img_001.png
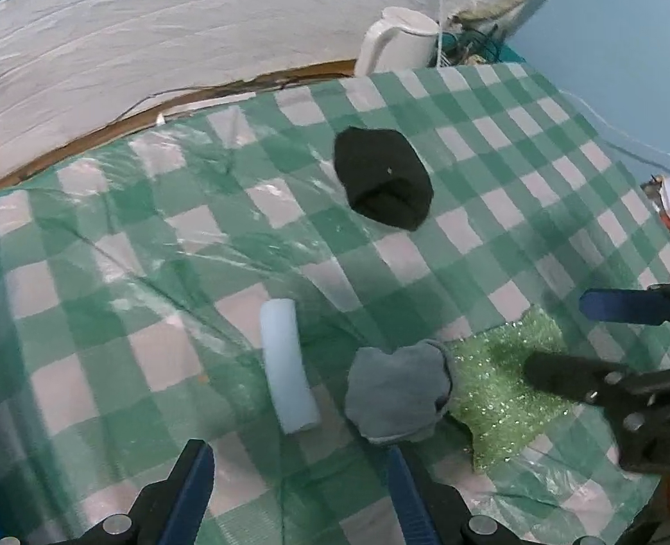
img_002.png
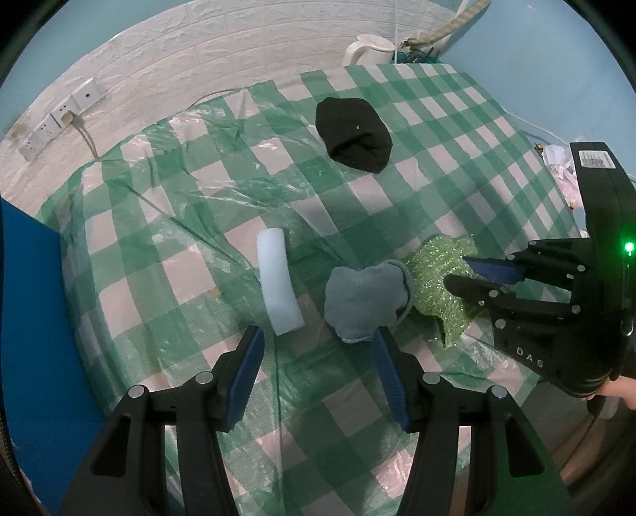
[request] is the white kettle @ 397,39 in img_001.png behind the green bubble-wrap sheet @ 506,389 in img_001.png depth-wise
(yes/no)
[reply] yes
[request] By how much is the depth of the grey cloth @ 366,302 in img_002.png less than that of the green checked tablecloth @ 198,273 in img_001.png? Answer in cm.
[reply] 8.4 centimetres
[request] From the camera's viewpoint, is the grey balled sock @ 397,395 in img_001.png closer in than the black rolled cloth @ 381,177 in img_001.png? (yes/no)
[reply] yes
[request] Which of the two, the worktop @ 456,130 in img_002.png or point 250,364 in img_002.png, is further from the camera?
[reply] the worktop @ 456,130 in img_002.png
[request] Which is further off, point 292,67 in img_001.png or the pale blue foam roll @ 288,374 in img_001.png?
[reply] point 292,67 in img_001.png
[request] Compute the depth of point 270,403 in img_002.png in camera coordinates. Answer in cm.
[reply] approx. 14.0 centimetres
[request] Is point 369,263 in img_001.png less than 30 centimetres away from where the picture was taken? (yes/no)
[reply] yes
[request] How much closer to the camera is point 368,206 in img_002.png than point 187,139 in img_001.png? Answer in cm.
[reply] 5.3 centimetres
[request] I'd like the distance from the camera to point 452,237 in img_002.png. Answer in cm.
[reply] approx. 19.9 centimetres
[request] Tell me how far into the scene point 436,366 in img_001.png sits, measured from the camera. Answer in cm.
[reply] approx. 17.5 centimetres
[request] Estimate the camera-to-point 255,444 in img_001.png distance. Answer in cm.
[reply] approx. 17.9 centimetres
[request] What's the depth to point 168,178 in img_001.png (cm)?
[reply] approx. 23.9 centimetres
